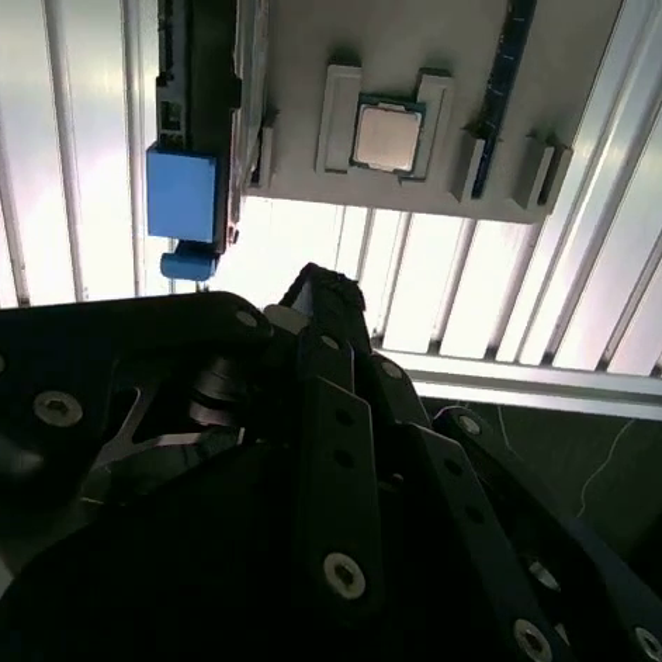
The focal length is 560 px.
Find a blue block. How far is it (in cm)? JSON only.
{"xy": [180, 179], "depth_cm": 16.5}
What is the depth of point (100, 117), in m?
0.31
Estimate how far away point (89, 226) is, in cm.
34.5
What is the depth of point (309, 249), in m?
0.35
